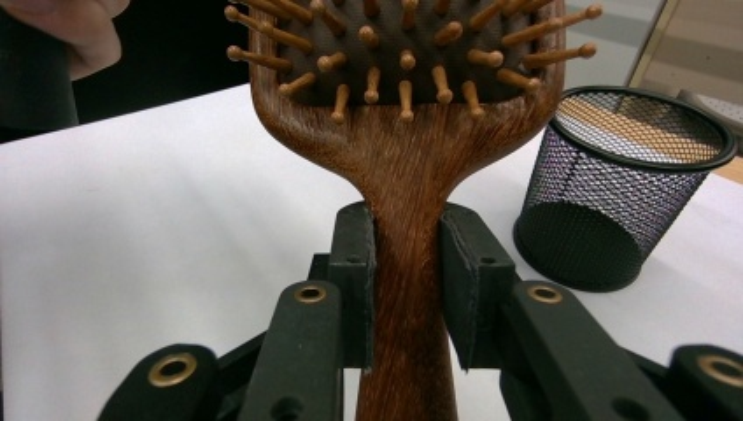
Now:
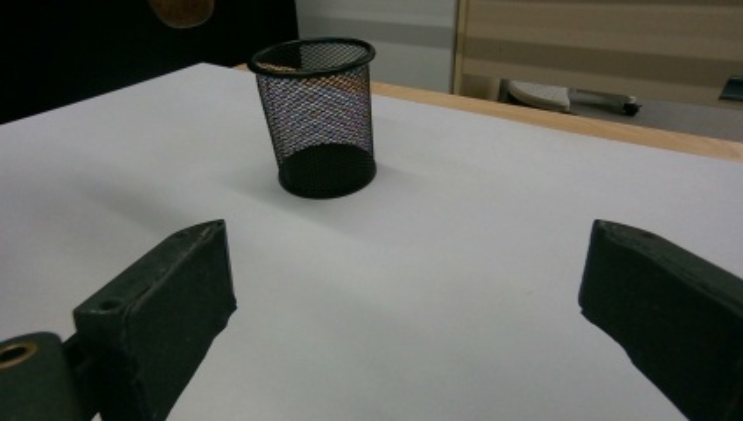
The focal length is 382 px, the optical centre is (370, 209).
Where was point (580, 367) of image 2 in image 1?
out of view
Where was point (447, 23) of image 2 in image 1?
[647, 16]
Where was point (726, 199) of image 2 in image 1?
out of view
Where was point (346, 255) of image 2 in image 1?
hidden
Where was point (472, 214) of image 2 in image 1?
out of view
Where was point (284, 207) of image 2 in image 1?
hidden
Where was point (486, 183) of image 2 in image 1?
out of view
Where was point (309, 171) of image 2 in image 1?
[575, 258]
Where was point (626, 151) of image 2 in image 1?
out of view
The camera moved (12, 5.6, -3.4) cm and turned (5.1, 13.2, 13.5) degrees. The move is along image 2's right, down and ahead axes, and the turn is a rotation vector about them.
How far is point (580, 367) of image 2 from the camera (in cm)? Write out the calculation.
In image 1: out of view, so can't triangulate
Estimated depth ≈ 17.3 cm
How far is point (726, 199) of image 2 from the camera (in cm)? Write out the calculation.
In image 1: out of view, so can't triangulate
Estimated depth ≈ 26.9 cm
